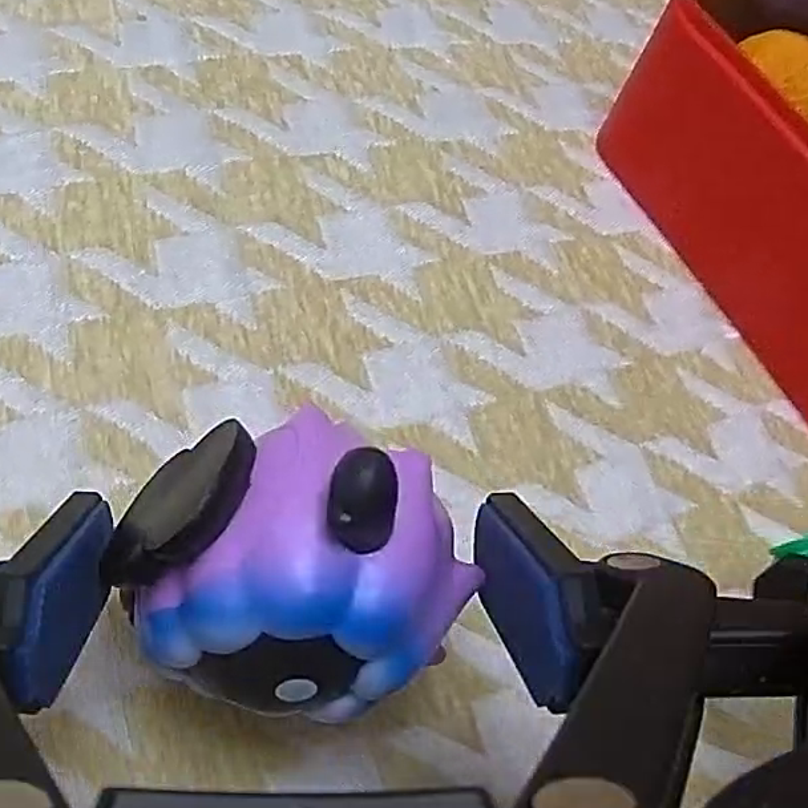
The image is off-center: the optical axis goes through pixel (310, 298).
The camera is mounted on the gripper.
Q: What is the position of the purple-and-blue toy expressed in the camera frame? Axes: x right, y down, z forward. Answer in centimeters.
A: [0.0, 3.9, 12.5]
